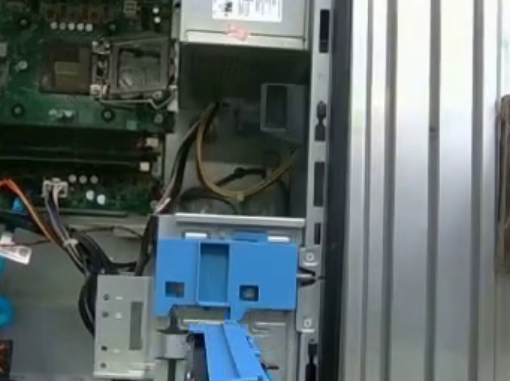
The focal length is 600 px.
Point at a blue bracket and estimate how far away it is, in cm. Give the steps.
Position in the image: (241, 274)
Edges: (156, 276), (295, 276)
Apparent span = 295 - 156 = 139 px
Physical span ~ 8.0 cm
Distance = focal length * physical span / apparent span = 600 * 8.0 / 139 = 34.5 cm
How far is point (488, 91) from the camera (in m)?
0.53
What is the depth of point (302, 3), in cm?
36.1
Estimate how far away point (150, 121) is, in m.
0.50
